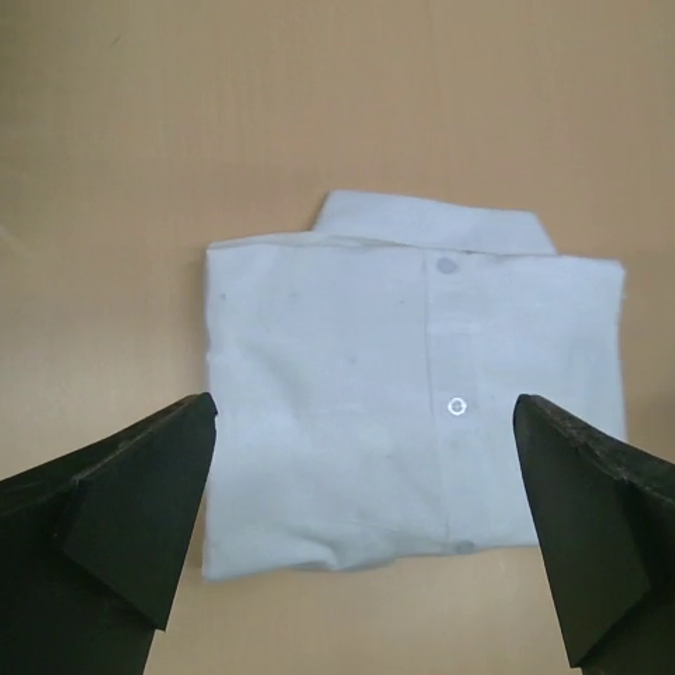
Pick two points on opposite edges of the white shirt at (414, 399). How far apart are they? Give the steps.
Actual span: about 22.8 cm
Endpoints: (414, 198), (414, 554)
Span in the image = 554 - 198 = 356 px
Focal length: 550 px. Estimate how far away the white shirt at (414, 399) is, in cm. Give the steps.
Depth = focal length * actual span / span in the image = 550 * 22.8 / 356 = 35.2 cm
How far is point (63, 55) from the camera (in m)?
0.329
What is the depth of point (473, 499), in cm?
33.1
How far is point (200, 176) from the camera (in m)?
0.341
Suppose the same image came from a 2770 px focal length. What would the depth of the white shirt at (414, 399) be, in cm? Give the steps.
Depth = focal length * actual span / span in the image = 2770 * 22.8 / 356 = 177.4 cm
